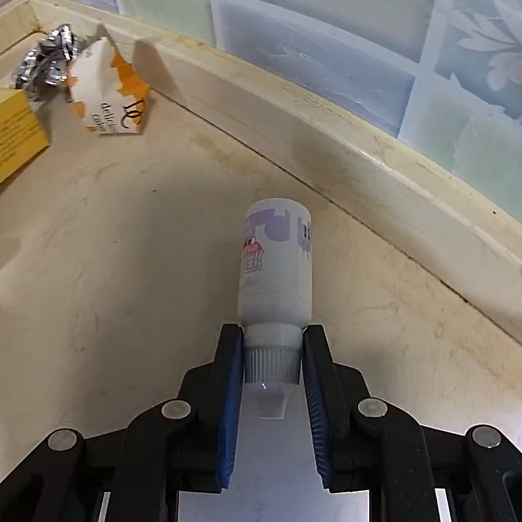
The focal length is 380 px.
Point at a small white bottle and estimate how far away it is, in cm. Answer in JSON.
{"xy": [275, 255], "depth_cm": 11.7}
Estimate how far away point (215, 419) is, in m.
0.07
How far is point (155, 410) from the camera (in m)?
0.07
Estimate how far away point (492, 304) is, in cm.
12.3
